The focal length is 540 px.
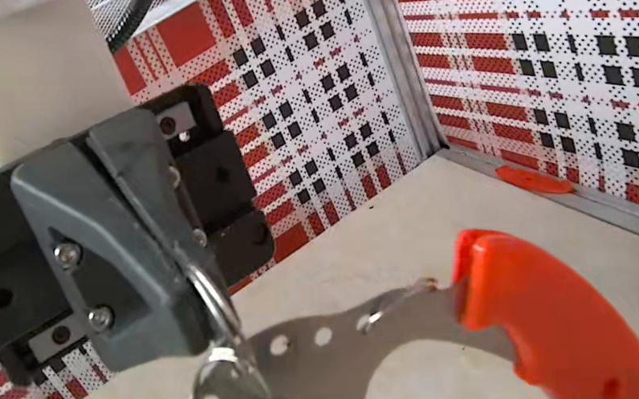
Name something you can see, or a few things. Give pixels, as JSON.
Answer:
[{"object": "keyring", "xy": [316, 339]}]

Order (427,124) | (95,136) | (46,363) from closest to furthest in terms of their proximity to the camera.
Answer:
(95,136)
(46,363)
(427,124)

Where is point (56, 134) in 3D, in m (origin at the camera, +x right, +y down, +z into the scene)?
(-0.088, -0.020, 0.170)

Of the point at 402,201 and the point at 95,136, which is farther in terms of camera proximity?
the point at 402,201

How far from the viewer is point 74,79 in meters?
0.17

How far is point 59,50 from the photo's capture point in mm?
158

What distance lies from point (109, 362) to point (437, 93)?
781 mm

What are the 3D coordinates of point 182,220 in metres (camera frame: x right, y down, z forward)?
(-0.033, 0.004, 0.126)

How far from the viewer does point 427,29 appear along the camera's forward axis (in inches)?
31.78

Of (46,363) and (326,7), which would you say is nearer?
(46,363)

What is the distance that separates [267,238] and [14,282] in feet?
0.29

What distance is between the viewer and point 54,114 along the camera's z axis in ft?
0.55

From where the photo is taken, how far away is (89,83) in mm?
170

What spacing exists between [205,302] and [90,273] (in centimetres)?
5.9

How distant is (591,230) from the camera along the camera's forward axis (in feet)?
2.08

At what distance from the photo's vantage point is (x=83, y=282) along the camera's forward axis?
0.504 feet

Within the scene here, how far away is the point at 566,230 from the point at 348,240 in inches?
10.96

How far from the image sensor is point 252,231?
0.20 m
